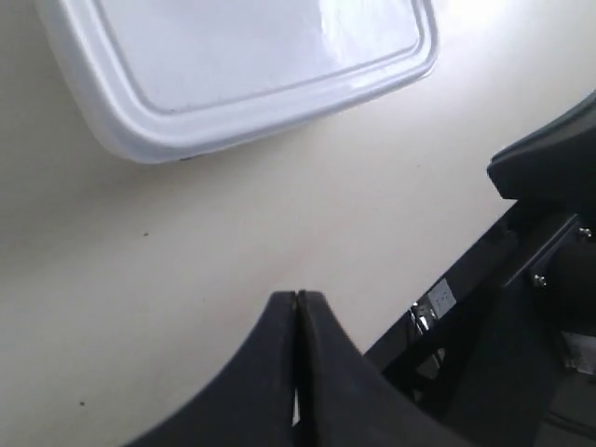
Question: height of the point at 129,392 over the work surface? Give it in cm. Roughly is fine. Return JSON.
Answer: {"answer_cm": 0}

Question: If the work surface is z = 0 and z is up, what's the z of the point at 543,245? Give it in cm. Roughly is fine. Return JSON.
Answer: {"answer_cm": 2}

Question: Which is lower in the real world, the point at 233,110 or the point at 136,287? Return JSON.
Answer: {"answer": "point at 136,287"}

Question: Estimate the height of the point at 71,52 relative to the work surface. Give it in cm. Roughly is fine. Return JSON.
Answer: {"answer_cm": 6}

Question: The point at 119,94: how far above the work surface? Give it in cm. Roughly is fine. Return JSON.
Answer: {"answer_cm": 7}

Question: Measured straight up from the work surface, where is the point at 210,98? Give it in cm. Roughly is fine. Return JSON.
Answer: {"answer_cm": 7}

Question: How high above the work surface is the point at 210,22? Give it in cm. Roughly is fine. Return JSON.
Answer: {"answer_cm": 7}

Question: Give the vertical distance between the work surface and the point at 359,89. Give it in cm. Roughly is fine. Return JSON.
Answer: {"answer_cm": 7}

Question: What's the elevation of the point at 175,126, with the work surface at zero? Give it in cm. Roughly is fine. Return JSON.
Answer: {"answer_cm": 7}

